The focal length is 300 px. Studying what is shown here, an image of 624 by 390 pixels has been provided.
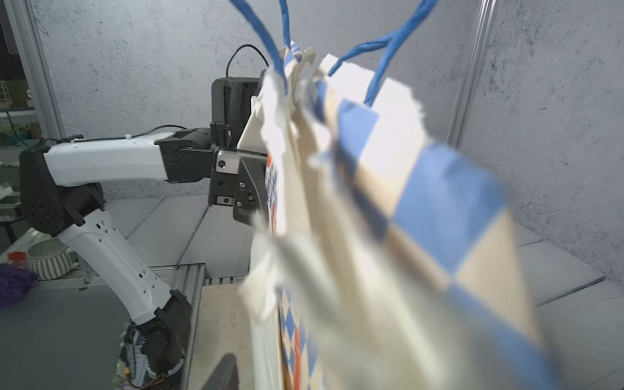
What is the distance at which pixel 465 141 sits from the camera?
82.4 cm

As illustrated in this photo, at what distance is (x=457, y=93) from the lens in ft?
2.628

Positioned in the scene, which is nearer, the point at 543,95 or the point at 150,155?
the point at 150,155

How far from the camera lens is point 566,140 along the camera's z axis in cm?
60.0

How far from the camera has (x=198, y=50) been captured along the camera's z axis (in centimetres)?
63.6

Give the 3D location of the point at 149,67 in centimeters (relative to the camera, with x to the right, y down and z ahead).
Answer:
(-35.3, -25.7, 63.3)

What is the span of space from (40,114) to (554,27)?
106.6 cm

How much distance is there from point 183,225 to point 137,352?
0.297m

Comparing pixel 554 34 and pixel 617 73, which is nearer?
pixel 617 73

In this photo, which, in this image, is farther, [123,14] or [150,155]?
[123,14]

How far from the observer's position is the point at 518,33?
2.206ft

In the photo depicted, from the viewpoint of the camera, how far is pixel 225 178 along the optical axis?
0.317 meters

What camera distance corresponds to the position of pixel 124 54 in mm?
614

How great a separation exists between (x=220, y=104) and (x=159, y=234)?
1.925 feet

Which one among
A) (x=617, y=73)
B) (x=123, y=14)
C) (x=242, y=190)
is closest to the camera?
(x=242, y=190)

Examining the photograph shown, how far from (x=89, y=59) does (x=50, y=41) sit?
7.1 centimetres

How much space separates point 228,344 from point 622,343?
0.711 metres

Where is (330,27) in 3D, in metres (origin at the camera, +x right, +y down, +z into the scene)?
(0.042, -0.351, 0.671)

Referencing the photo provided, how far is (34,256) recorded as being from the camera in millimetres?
737

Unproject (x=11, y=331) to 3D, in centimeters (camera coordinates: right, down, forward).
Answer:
(-64.1, 26.9, 62.7)

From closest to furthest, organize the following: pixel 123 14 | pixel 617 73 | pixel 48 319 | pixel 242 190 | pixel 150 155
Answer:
pixel 242 190 < pixel 150 155 < pixel 617 73 < pixel 123 14 < pixel 48 319

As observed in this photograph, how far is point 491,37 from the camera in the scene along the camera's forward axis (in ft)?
2.405

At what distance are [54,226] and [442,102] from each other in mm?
856
